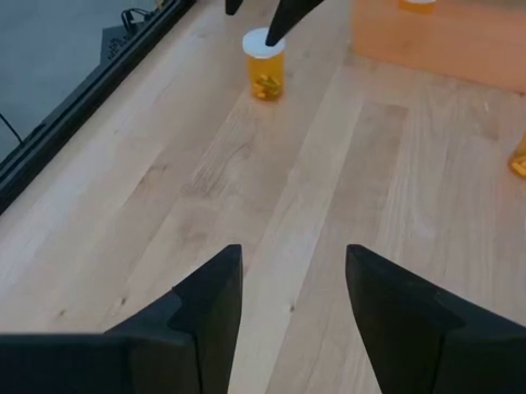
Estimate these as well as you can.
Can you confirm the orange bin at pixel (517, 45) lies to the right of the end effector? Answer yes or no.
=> Yes
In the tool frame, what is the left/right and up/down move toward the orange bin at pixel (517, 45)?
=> 245 millimeters to the right, 81 millimeters up
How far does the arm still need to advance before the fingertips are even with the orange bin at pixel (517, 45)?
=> Approx. 291 millimeters
